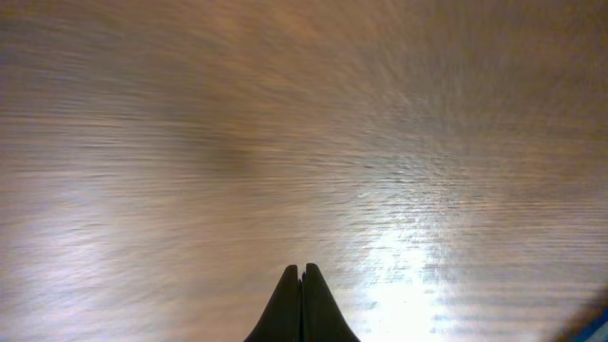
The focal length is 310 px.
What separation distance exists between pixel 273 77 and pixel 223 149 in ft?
0.097

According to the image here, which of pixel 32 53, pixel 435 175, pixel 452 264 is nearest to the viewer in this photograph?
pixel 32 53

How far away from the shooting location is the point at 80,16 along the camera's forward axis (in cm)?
8.5

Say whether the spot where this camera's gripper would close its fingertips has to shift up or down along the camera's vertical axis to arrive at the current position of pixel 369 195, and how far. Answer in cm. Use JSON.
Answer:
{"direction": "up", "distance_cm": 2.5}

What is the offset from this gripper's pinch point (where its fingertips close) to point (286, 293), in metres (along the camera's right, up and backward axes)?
(-0.004, 0.005, 0.022)

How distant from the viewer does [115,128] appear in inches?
3.91

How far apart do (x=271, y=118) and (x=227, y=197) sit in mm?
34

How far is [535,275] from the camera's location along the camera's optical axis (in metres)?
0.149

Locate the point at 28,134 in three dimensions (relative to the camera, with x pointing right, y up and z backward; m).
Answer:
(-0.088, 0.012, -0.097)

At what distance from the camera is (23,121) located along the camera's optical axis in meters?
0.095

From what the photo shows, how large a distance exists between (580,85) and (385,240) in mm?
91

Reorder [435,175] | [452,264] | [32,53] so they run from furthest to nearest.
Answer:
[452,264], [435,175], [32,53]

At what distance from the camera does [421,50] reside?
0.099 meters

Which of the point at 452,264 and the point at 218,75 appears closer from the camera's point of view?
the point at 218,75

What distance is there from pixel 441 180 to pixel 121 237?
12.5cm

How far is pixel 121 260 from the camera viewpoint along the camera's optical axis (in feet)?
0.396

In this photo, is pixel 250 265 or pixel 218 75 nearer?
pixel 218 75

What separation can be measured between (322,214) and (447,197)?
51 mm

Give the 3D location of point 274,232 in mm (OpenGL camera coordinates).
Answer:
(-12, -24, -122)

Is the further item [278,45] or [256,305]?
[256,305]

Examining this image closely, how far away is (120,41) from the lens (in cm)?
8.9

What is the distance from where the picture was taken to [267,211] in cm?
11.8

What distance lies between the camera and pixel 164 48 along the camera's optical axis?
0.299ft

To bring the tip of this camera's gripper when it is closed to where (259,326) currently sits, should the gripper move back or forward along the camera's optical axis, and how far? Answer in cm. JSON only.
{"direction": "back", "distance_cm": 3.5}

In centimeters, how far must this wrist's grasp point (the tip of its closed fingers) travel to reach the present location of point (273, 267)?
3.8

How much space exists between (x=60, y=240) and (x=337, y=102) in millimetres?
114

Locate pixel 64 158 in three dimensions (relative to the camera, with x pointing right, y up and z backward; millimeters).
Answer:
(-80, 4, -102)
